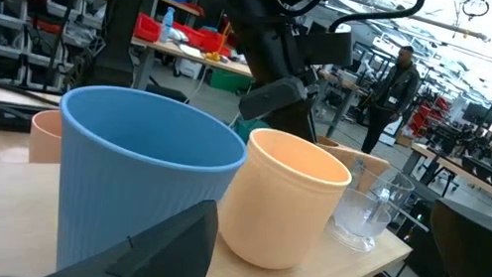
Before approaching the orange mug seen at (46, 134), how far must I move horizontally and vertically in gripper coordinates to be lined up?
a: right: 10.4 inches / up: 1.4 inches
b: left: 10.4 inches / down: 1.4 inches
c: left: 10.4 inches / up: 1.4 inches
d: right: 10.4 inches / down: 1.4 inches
b

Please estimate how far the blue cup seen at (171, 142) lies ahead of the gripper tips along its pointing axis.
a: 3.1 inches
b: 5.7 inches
a

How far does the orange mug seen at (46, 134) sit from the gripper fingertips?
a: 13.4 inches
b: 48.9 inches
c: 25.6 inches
a

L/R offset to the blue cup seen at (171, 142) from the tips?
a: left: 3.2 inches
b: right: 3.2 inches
a

